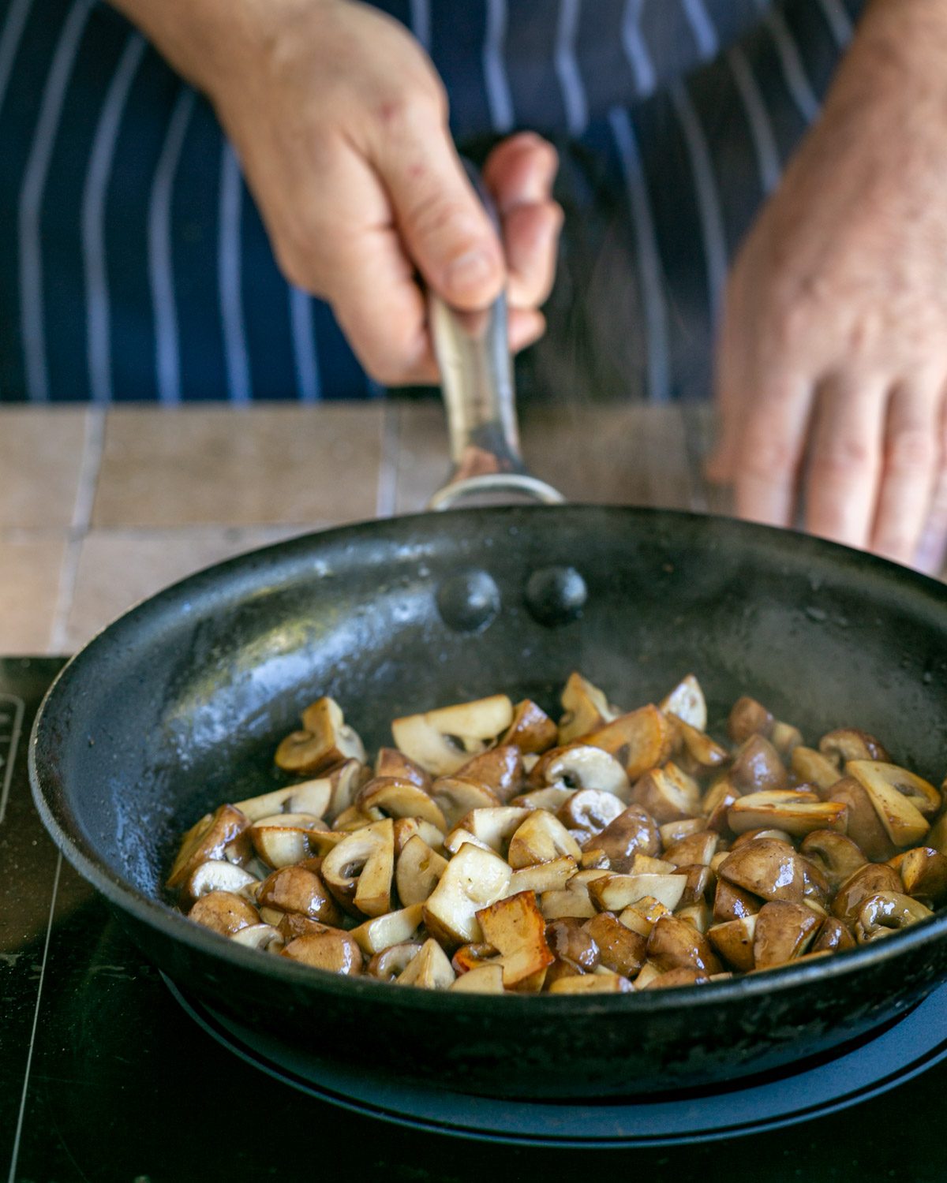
Tell me the distance from the viewpoint to the frying pan handle. In m, please. Leave out the unit.
0.641
Tell me the distance from the viewpoint to the mushroom slice seen at 786,813. In m, please. Leave out the unit.
0.518
Tell me the distance from the viewpoint to the quartered mushroom seen at 452,733. In m, please. Leave out the unit.
0.583
Tell me the distance from the viewpoint to the beige tile seen at 239,465. In m, please. Leave out the unit.
0.846
